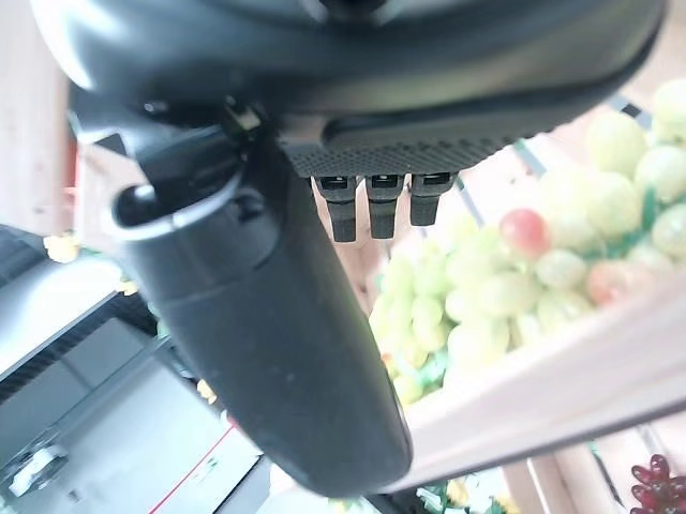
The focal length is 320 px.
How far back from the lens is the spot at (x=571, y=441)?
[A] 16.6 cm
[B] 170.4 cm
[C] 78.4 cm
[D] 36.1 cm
[A] 16.6 cm

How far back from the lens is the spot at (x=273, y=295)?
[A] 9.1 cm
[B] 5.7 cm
[B] 5.7 cm

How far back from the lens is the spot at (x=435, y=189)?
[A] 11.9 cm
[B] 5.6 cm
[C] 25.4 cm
[A] 11.9 cm

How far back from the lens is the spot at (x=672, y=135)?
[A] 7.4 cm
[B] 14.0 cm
[B] 14.0 cm

